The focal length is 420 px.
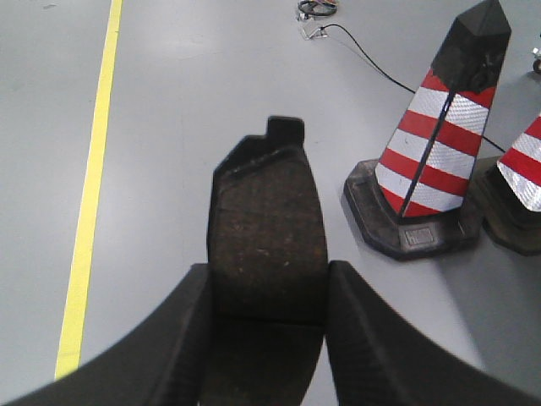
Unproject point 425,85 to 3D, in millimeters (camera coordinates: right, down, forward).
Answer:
(379, -253, 1023)

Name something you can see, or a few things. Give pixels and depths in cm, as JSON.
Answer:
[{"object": "striped cone", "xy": [439, 144], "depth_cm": 102.7}]

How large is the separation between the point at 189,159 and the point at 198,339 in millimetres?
1415

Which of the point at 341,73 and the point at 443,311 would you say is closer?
the point at 443,311

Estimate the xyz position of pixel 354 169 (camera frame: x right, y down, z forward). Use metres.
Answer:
(0.280, -0.066, 1.380)

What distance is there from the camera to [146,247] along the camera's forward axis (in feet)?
4.079

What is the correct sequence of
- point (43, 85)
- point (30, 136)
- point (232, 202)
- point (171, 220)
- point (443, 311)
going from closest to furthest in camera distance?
point (232, 202), point (443, 311), point (171, 220), point (30, 136), point (43, 85)

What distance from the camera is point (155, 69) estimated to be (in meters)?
1.837

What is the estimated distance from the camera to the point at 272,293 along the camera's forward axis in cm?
12.1

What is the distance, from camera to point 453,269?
3.919ft

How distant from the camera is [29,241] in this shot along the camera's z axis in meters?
1.263

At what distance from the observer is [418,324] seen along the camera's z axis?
109.0cm

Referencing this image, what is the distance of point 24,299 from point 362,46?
166.6 cm

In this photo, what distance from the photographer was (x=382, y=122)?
1610 millimetres

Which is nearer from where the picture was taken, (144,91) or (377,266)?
(377,266)

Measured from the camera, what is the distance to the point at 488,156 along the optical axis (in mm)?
1526

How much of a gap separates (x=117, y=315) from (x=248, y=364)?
1099mm

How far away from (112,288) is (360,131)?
100.9 centimetres
